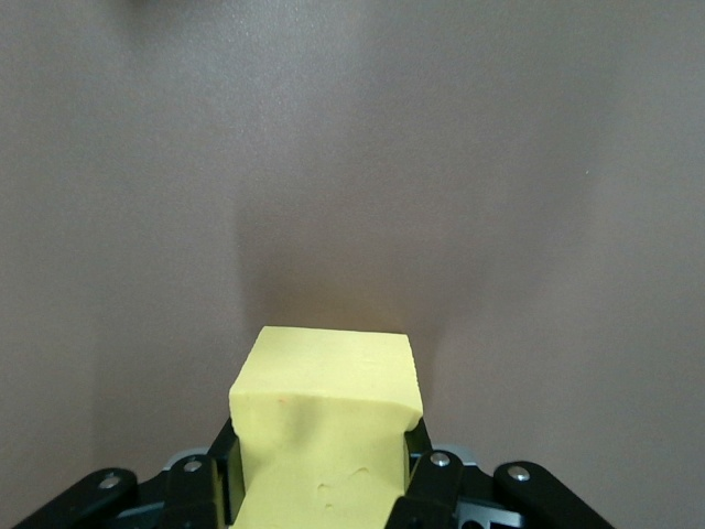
Estimate depth: the yellow block located at [325, 386].
Options: 13 cm | 7 cm
-> 13 cm
Estimate depth: point [263, 393].
Options: 12 cm | 17 cm
-> 12 cm
Estimate depth: point [355, 324].
Options: 12 cm | 18 cm
-> 18 cm
Estimate depth: point [212, 273].
Options: 18 cm | 38 cm
-> 18 cm
Estimate depth: point [640, 442].
Options: 20 cm | 11 cm | 37 cm | 66 cm
-> 20 cm
Estimate depth: point [85, 65].
Options: 16 cm | 7 cm
-> 16 cm
What depth does the camera see point [219, 112] at?
Options: 10 cm | 17 cm
-> 17 cm
What's the range from the camera to point [680, 334]?
Options: 27 cm | 19 cm | 13 cm
-> 19 cm
